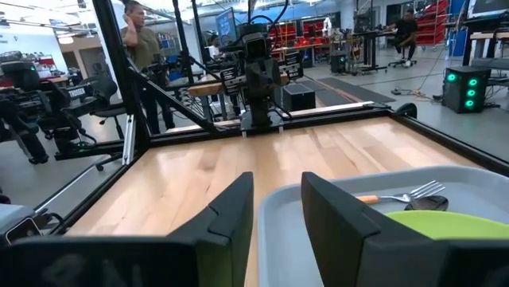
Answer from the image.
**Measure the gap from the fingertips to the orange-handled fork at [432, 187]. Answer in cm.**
My estimate: 39.0cm.

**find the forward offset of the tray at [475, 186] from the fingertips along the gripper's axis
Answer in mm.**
Roughly 230mm.

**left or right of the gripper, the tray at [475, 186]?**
Should be right.

